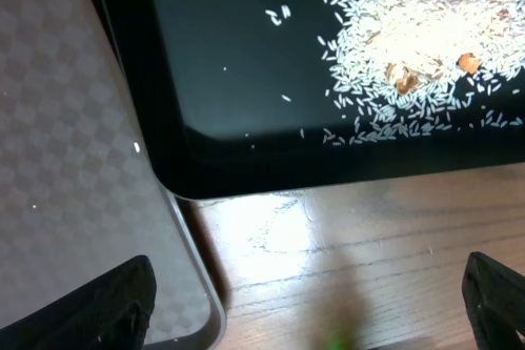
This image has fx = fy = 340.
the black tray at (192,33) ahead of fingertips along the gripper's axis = 14.7 cm
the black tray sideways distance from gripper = left: 6.8 cm
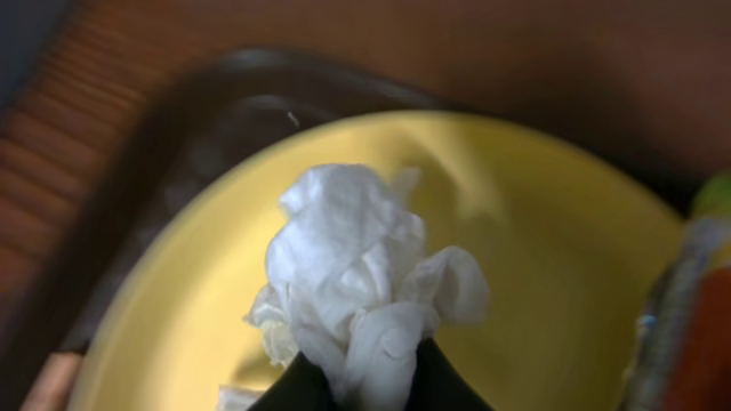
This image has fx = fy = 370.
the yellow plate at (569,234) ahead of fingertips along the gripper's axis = 3.9 cm
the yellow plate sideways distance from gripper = right: 7.1 cm
